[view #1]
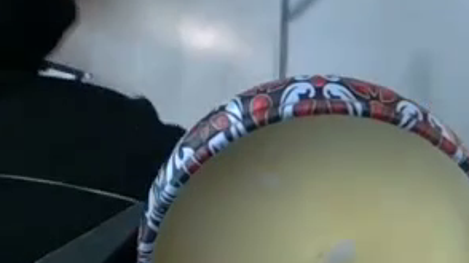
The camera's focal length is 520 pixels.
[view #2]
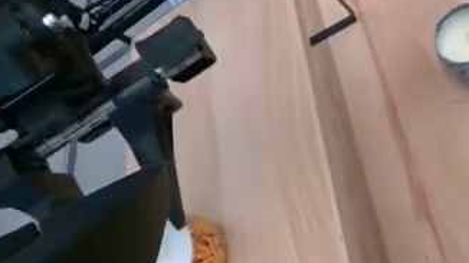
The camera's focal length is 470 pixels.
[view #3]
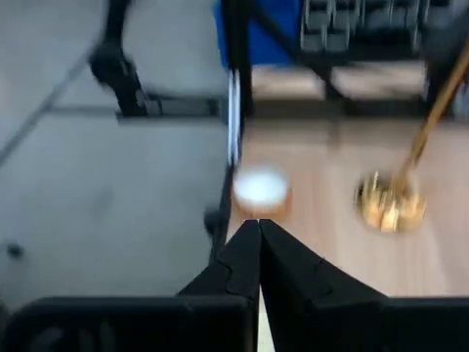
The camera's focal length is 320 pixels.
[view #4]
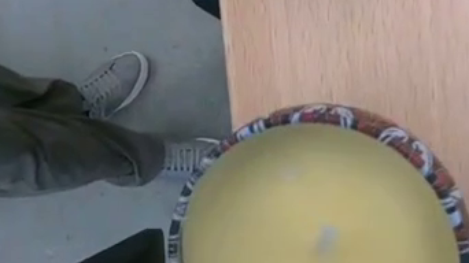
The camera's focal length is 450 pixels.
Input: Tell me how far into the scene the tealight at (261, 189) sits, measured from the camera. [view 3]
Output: Estimated at 303 mm.
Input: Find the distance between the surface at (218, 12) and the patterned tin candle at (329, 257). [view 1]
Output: About 3264 mm apart.
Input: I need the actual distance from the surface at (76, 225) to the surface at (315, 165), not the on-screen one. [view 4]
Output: I get 1246 mm.
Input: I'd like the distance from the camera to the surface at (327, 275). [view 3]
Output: 66 mm, roughly.
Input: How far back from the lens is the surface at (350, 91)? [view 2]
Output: 475 mm, roughly.
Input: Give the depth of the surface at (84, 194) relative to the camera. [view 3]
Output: 1543 mm from the camera.
